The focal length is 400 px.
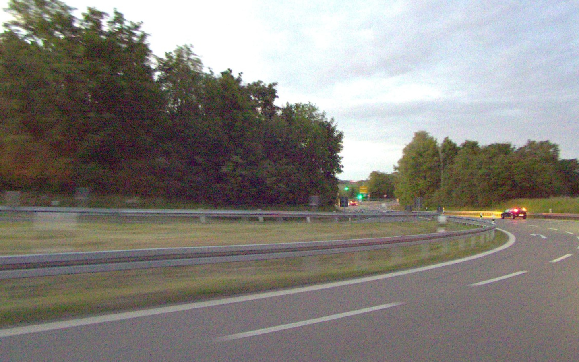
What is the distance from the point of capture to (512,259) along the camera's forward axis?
13425mm

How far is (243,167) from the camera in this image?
112 ft

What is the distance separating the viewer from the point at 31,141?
25.9m

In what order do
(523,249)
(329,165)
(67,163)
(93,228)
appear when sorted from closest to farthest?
(93,228) < (523,249) < (67,163) < (329,165)

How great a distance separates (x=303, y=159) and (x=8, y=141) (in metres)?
26.2

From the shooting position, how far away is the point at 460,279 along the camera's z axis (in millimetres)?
9205

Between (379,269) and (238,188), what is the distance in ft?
74.4

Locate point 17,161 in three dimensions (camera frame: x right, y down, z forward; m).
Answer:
(-18.30, -1.30, 25.34)

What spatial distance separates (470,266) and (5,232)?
522 inches

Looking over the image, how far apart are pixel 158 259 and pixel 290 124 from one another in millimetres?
40681

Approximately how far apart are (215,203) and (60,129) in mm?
12246

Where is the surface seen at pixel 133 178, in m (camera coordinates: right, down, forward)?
(-11.45, -0.19, 28.13)

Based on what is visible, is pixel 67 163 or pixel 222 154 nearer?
pixel 67 163

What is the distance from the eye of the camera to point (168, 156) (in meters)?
32.5

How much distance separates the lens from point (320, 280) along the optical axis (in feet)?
27.6

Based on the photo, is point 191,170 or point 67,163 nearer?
point 67,163

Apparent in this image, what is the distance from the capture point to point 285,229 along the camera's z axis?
1636 centimetres

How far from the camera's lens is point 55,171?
1016 inches

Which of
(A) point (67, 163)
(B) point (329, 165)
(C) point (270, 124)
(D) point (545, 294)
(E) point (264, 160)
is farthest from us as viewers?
(B) point (329, 165)

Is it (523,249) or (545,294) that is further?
(523,249)

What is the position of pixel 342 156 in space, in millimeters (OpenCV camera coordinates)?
(6726, -2946, 52474)

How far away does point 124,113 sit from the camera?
2894cm

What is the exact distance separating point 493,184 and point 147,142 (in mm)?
63894
